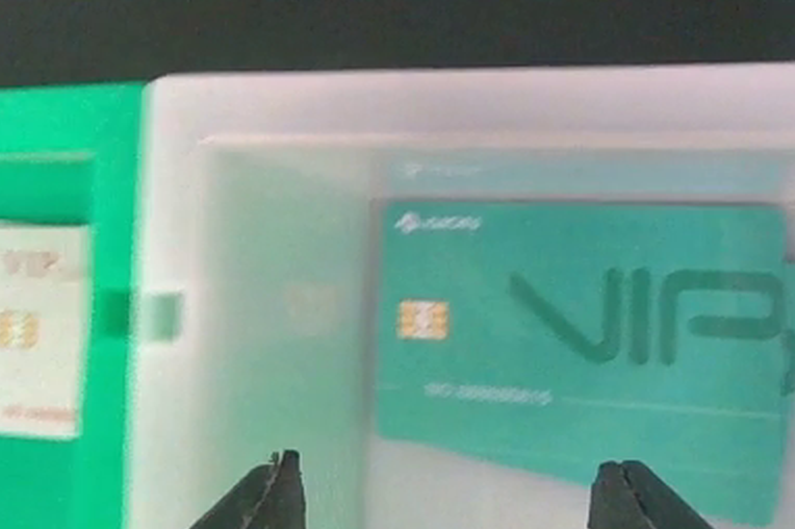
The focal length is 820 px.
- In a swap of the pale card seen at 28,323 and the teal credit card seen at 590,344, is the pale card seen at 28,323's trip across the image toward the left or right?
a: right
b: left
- a
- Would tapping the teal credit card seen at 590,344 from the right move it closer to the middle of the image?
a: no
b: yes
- b
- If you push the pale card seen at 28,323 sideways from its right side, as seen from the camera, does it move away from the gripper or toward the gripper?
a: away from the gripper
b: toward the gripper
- a
